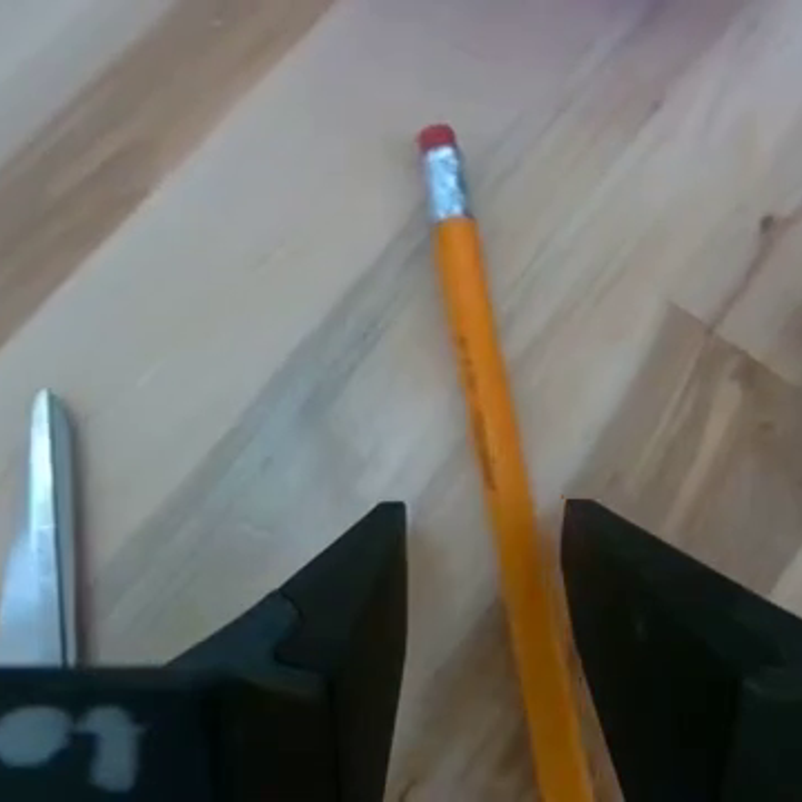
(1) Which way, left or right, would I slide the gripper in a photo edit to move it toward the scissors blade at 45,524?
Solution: Left
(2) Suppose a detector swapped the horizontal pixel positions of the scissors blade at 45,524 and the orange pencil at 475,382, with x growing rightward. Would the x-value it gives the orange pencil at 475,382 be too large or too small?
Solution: Too small
